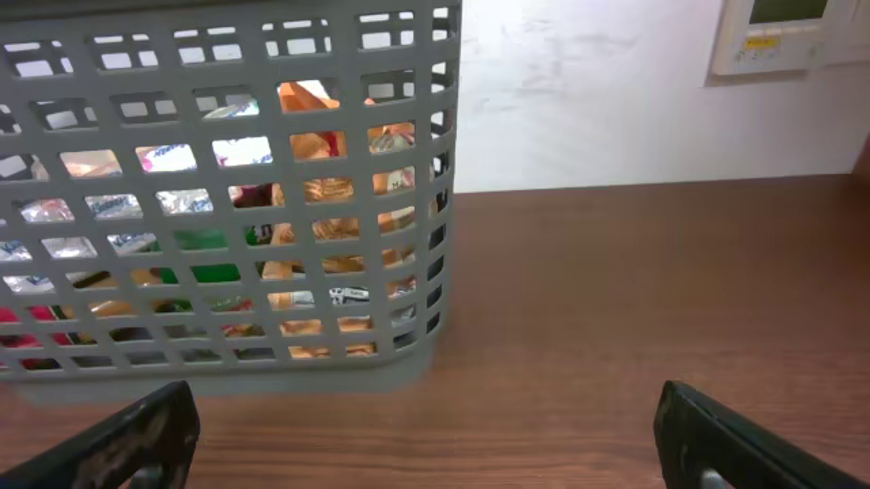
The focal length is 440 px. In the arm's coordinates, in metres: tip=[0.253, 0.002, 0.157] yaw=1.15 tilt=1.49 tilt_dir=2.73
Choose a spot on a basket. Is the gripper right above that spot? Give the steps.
Basket: pixel (158, 292)
Going straight down, the gripper lands: below the image
Gap right in the image ≈ -0.166 m
Gap up in the image ≈ 0.143 m
Image right, in the arm's axes = (cos(yaw), sin(yaw)) = (cos(1.15), sin(1.15)) = (0.408, 0.913)
Image up, in the arm's axes = (-sin(yaw), cos(yaw)) = (-0.913, 0.408)
Move = gap right * image right + gap up * image up = -0.166 * (0.408, 0.913) + 0.143 * (-0.913, 0.408) = (-0.198, -0.093) m
Target = tip + move = (0.253, 0.002) + (-0.198, -0.093) = (0.055, -0.091) m
Distance to move = sqrt((-0.198)^2 + (-0.093)^2) = 0.219 m
Lined up (within 0.02 m)? 0.219 >= 0.02, so no
